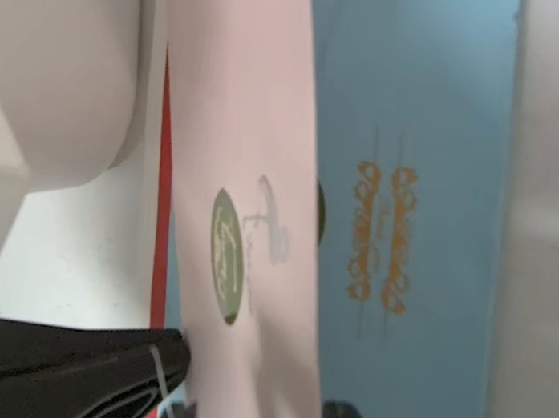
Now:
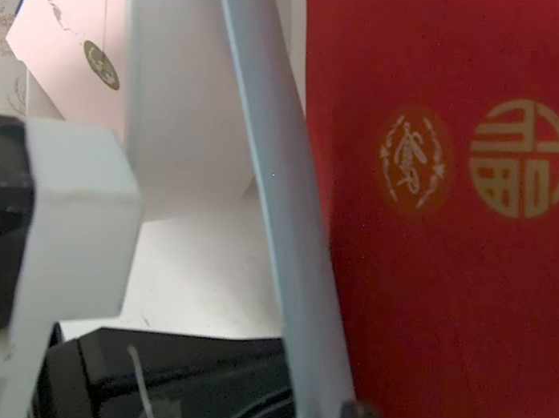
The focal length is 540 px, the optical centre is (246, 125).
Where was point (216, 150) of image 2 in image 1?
[78, 119]
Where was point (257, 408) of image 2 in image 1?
[101, 407]
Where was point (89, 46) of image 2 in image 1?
out of view
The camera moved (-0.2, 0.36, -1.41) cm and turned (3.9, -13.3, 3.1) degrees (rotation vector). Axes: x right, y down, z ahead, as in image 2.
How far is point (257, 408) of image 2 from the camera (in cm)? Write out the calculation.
Same point in image 1: (101, 407)
Lens distortion: small, but non-square pixels can throw off triangulation
Depth by eye ≈ 16.3 cm
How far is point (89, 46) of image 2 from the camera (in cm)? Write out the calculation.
Same point in image 1: out of view, so can't triangulate
Depth by eye ≈ 29.1 cm
